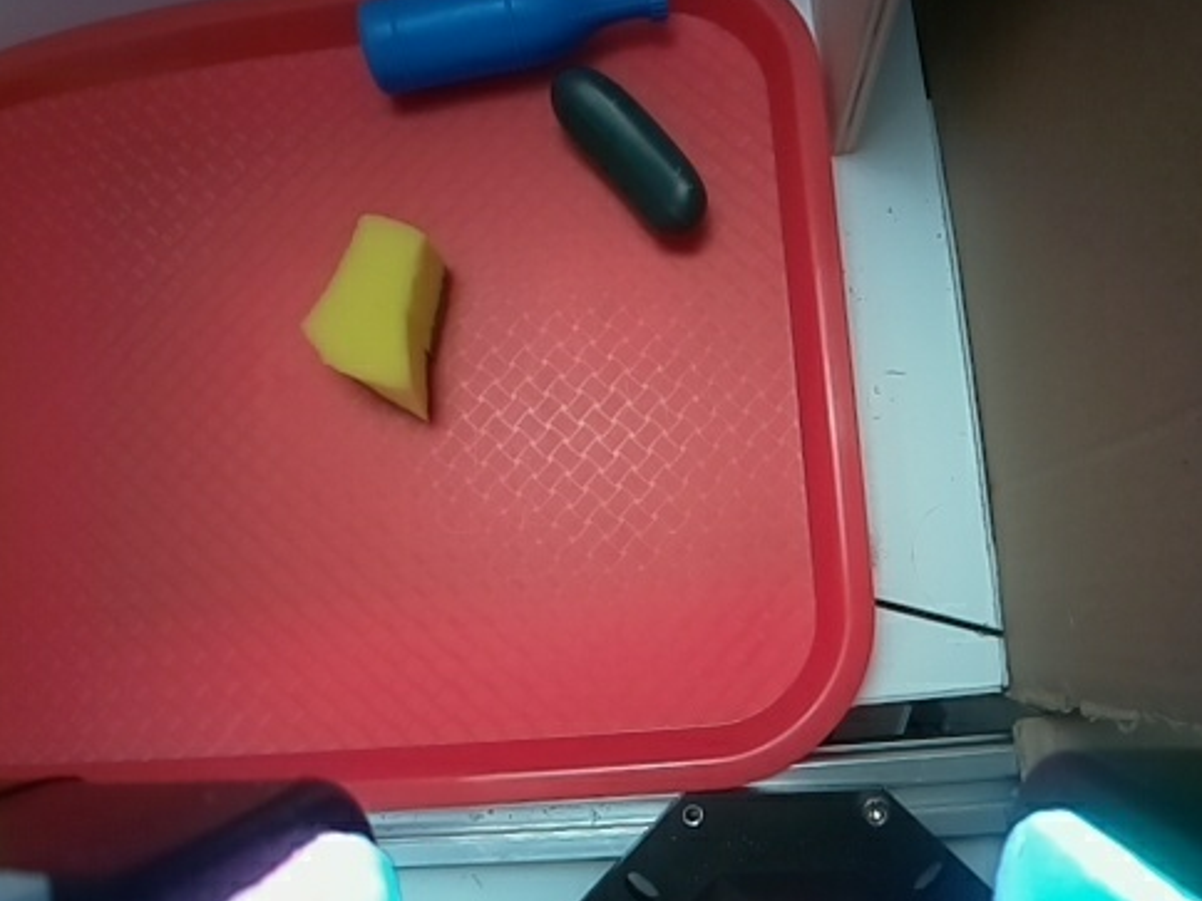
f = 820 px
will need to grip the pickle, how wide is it about 1.1 inches
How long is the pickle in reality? about 3.0 inches
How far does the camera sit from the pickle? about 11.8 inches
